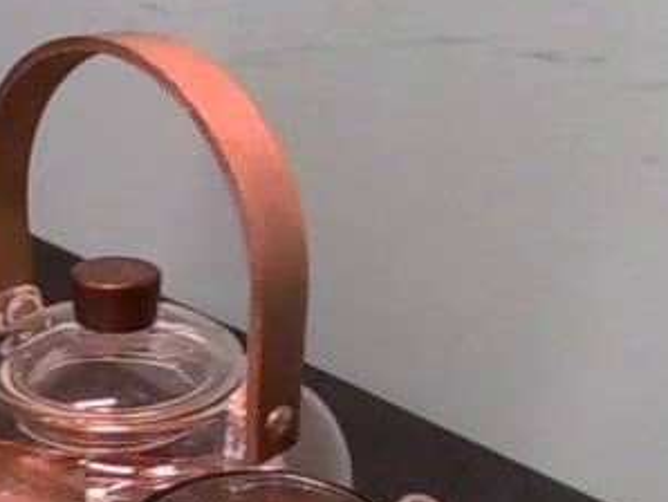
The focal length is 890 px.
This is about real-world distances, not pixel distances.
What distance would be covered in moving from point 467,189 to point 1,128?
0.23m

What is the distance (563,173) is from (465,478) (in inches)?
5.64

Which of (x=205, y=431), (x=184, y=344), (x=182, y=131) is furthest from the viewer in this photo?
(x=182, y=131)

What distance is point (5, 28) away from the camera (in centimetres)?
72.4

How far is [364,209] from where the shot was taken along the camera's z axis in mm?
482

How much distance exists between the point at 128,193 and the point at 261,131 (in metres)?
0.43

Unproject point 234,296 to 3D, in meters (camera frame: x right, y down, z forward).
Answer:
(-0.065, 0.030, 0.570)

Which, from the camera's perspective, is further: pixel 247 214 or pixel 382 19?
pixel 382 19

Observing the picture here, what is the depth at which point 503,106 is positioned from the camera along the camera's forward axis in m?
0.42

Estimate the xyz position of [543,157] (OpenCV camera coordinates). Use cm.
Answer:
(9.0, -4.0, 40.6)

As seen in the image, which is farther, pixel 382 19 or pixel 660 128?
pixel 382 19

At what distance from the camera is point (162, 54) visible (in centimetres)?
23.0

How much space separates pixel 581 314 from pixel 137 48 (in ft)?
0.82

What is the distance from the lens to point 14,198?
0.29 m

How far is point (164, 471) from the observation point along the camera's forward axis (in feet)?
0.76

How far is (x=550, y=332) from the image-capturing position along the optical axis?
415mm

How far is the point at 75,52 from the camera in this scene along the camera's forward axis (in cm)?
24.0

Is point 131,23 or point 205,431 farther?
point 131,23

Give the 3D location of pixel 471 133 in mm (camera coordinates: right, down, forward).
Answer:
(63, -54, 429)

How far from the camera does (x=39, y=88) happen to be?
263mm

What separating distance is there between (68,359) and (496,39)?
252 millimetres

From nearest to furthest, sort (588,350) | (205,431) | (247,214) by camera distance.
(247,214)
(205,431)
(588,350)

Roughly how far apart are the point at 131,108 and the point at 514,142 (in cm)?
30.5
